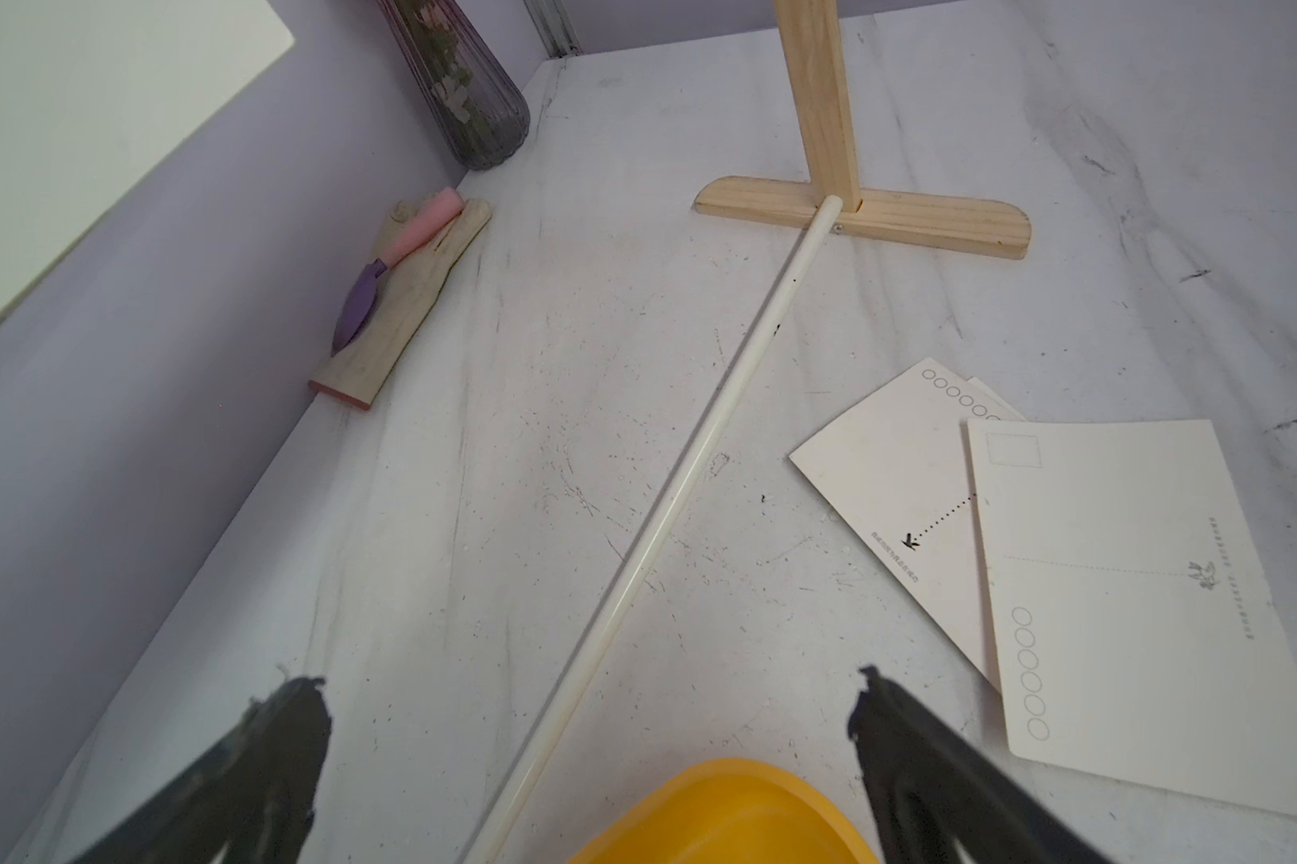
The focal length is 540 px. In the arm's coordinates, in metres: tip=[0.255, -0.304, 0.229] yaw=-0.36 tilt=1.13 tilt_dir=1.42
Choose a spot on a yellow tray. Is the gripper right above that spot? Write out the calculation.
Yellow tray: at (735, 828)
Spot straight below the gripper: (759, 763)
Gap right in the image ≈ -0.026 m
Gap up in the image ≈ -0.019 m
Image right, in the arm's axes = (cos(yaw), sin(yaw)) = (cos(-0.36), sin(-0.36)) = (0.936, -0.352)
Image up, in the arm's axes = (-sin(yaw), cos(yaw)) = (0.352, 0.936)
Move = gap right · image right + gap up · image up = -0.026 · (0.936, -0.352) + (-0.019) · (0.352, 0.936) = (-0.031, -0.009) m
New position = tip + move = (0.255, -0.304) + (-0.031, -0.009) = (0.224, -0.313) m
Distance to move = √((-0.031)² + (-0.009)²) = 0.032 m
Lined up (within 0.02 m)? 0.032 ≥ 0.02, so no
